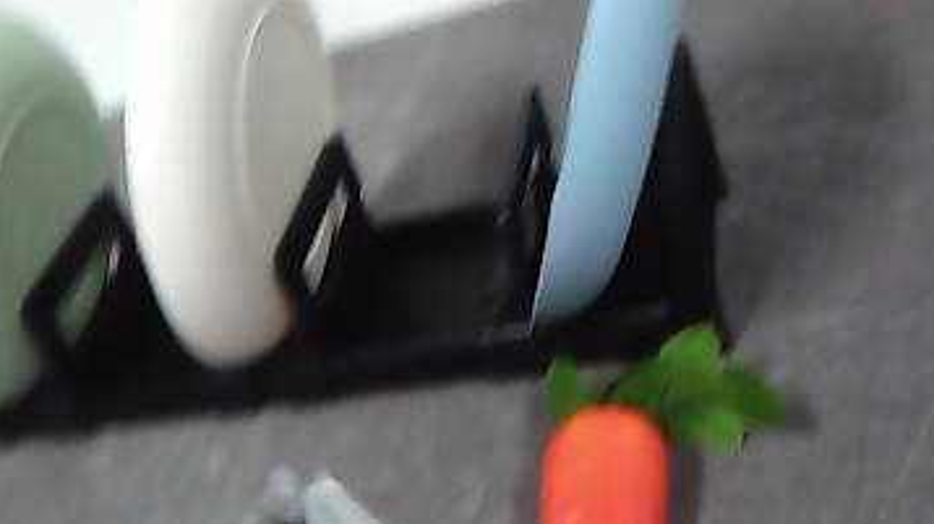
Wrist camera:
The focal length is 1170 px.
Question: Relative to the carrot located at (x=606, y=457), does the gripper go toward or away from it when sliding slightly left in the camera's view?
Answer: away from

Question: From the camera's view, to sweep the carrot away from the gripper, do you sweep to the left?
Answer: no

